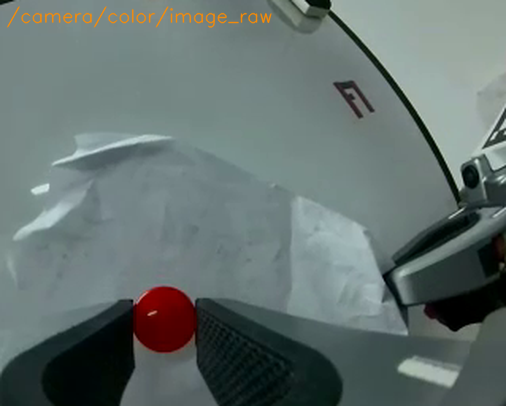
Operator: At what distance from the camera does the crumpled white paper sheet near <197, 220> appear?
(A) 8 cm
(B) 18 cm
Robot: (B)
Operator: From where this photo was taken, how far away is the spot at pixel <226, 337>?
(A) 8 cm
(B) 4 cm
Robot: (A)
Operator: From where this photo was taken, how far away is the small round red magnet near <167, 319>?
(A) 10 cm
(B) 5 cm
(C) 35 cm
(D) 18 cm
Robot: (A)
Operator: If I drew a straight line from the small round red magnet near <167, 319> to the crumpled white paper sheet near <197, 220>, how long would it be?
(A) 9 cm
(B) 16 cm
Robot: (A)
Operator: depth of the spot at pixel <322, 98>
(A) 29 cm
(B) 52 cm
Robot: (A)
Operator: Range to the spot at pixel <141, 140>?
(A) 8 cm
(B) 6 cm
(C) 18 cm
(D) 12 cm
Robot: (C)
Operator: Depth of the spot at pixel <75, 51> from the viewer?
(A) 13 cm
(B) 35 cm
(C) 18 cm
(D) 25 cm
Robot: (C)
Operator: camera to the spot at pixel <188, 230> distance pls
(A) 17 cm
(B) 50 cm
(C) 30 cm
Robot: (A)
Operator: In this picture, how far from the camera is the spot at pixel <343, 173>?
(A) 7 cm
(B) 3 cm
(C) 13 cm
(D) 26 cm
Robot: (D)
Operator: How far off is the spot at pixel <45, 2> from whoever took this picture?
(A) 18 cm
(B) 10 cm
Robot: (A)
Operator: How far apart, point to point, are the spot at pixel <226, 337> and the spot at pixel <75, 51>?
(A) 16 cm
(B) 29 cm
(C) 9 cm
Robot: (B)
